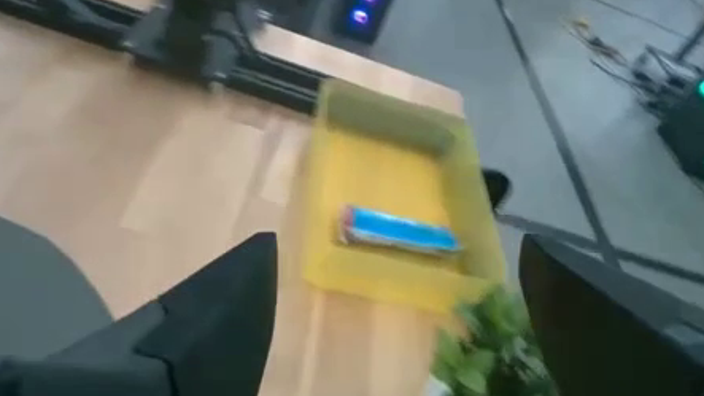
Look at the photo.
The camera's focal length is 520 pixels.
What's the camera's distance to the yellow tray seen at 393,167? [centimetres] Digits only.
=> 61.9
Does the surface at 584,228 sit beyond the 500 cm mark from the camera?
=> no
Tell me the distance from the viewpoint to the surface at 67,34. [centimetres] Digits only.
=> 58.7
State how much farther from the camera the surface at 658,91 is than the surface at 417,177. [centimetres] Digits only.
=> 290.1
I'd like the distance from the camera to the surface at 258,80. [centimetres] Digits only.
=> 62.7
